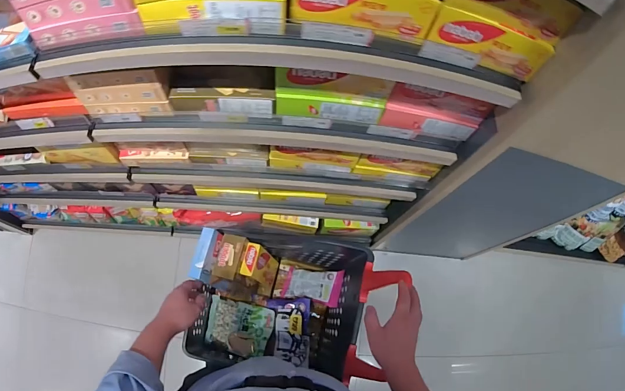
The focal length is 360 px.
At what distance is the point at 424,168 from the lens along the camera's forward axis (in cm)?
86.4

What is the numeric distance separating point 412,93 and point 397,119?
0.240 feet

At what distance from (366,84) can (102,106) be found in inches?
20.42

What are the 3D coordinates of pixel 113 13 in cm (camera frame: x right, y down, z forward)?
(-26.4, -26.8, 40.4)

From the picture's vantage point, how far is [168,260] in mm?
1331

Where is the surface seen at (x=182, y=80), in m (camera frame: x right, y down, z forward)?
(-0.244, -0.232, 0.647)

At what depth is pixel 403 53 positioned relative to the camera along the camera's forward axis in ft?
1.601

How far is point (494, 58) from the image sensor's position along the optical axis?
1.556 ft

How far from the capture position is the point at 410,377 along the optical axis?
18.46 inches

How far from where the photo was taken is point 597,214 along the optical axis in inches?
39.96

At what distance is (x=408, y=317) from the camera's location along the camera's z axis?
555mm

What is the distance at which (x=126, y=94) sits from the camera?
60.7cm

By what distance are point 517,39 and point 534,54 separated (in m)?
0.045

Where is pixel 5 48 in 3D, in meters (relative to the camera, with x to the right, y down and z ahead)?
(-0.496, -0.276, 0.405)

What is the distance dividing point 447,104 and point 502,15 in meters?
0.253

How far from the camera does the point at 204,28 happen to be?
1.471ft
